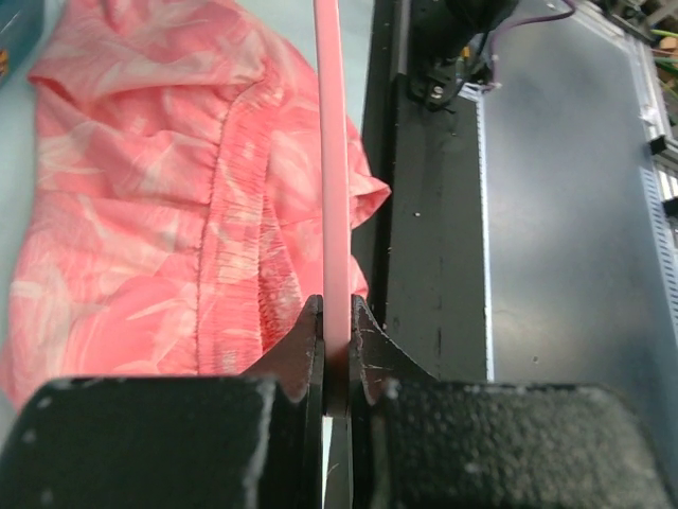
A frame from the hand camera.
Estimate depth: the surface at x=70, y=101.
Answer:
Looks like 0.30 m.
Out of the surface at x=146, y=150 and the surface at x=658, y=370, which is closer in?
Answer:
Going with the surface at x=146, y=150.
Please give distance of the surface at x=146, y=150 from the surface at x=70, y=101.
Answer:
Straight line: 0.06 m.
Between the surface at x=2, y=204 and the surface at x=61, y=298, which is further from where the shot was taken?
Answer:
The surface at x=2, y=204 lies farther out.
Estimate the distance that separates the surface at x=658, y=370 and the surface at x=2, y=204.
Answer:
About 0.71 m.
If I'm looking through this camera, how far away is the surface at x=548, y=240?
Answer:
Maybe 0.51 m.
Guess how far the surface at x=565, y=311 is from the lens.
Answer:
Roughly 0.49 m from the viewpoint.
